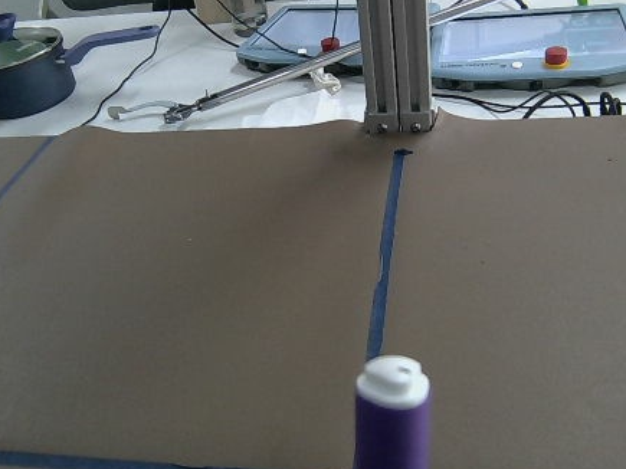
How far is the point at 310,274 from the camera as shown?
51.7 centimetres

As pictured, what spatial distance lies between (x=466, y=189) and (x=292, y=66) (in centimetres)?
49.3

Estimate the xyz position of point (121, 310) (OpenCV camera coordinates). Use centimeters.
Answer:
(-14.6, 5.8, 51.6)

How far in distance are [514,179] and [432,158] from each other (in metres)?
0.080

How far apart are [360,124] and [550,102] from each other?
12.76 inches

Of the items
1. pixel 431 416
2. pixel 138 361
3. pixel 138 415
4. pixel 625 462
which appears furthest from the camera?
pixel 138 361

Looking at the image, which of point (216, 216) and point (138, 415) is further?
point (216, 216)

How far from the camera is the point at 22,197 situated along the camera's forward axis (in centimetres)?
66.8

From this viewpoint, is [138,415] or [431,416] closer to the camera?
[431,416]

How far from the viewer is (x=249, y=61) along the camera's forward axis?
3.494ft

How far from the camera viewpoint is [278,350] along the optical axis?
46.0cm

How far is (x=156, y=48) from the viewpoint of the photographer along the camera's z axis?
1.215 m

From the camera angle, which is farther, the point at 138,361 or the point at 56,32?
the point at 56,32

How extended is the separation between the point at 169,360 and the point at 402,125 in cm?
32.3

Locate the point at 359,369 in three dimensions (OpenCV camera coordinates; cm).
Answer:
(3.0, 8.8, 43.8)

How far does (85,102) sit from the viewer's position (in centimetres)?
107.6

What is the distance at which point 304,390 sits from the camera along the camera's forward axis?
0.430 m

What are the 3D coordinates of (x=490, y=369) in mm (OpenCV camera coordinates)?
(112, 85, 422)

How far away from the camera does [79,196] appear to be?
655 mm

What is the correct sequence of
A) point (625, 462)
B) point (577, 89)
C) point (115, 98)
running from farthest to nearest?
point (115, 98), point (577, 89), point (625, 462)

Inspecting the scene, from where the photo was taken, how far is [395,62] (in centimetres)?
60.7

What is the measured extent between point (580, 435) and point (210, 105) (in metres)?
0.730

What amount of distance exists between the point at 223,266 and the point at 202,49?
0.742 metres
